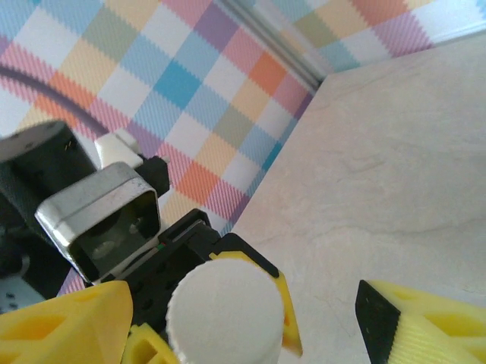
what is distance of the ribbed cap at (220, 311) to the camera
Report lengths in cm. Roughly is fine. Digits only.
10
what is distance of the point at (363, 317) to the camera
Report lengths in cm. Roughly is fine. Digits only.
9
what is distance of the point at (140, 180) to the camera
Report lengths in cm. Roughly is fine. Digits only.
13
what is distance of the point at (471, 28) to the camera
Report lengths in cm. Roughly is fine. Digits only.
47
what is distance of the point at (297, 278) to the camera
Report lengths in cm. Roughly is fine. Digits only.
49
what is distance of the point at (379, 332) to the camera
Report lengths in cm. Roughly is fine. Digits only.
8
